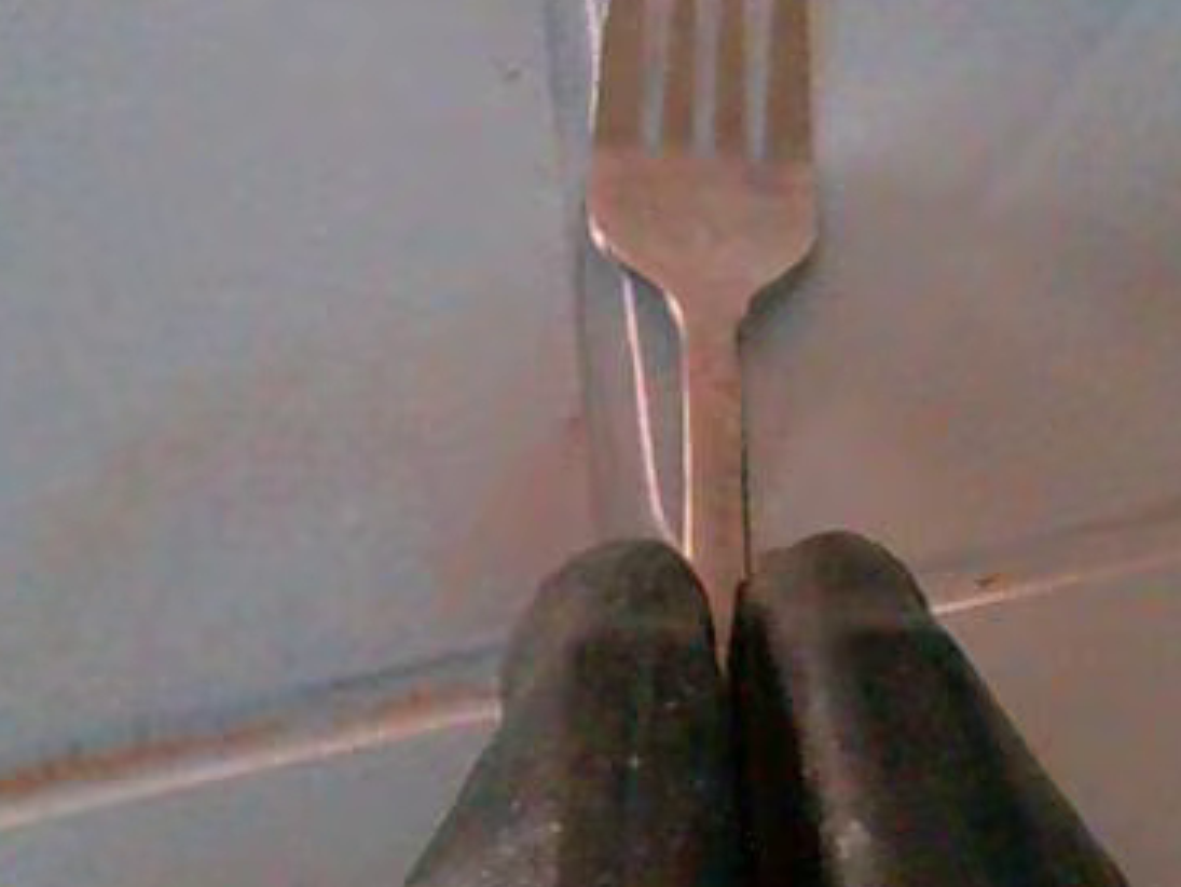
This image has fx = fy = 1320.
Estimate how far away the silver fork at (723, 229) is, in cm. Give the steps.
Physical span ≈ 2.2 cm
Edge pixels: (591, 218), (813, 238)
Span in the image = √((813 − 591)² + (238 − 218)²) = 223 px
Depth = focal length × physical span ÷ span in the image = 1320 × 2.2 ÷ 223 = 13.0 cm
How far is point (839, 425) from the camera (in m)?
0.123
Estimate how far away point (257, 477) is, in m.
0.118
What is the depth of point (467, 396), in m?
0.123
